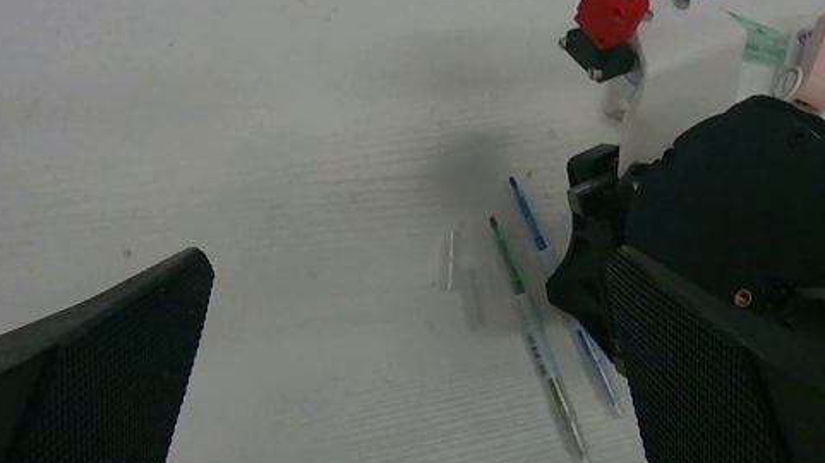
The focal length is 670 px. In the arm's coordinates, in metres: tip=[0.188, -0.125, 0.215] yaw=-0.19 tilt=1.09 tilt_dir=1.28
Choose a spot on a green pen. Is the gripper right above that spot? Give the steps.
Green pen: pixel (539, 338)
Where the gripper would land: (344, 327)
Gap right in the image ~ 0.107 m
Gap up in the image ~ -0.006 m
Image right, in the arm's axes = (cos(yaw), sin(yaw)) = (cos(-0.19), sin(-0.19)) = (0.982, -0.189)
Image up, in the arm's axes = (-sin(yaw), cos(yaw)) = (0.189, 0.982)
Move = gap right * image right + gap up * image up = 0.107 * (0.982, -0.189) + (-0.006) * (0.189, 0.982) = (0.104, -0.026) m
Goal = tip + move = (0.188, -0.125) + (0.104, -0.026) = (0.292, -0.151) m
Length of the move = sqrt(0.104**2 + (-0.026)**2) = 0.107 m
Lined up (within 0.02 m)? 0.107 >= 0.02, so no
